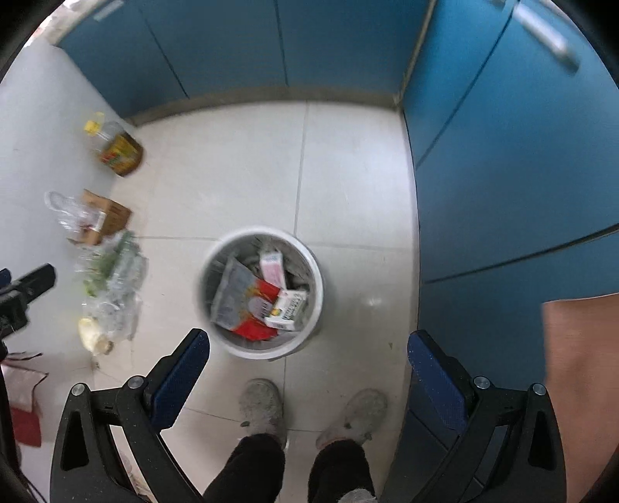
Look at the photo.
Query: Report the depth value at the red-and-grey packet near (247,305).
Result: Approximately 48.7 centimeters.
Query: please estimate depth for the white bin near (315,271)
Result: Approximately 41.9 centimeters.
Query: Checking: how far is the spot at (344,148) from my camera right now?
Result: Approximately 75.0 centimeters.
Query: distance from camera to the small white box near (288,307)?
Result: Approximately 50.5 centimeters.
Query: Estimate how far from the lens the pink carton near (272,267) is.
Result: Approximately 51.1 centimeters.
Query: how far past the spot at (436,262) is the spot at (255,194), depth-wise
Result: Approximately 24.2 centimeters.
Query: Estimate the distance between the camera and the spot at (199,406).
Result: Approximately 62.2 centimeters.
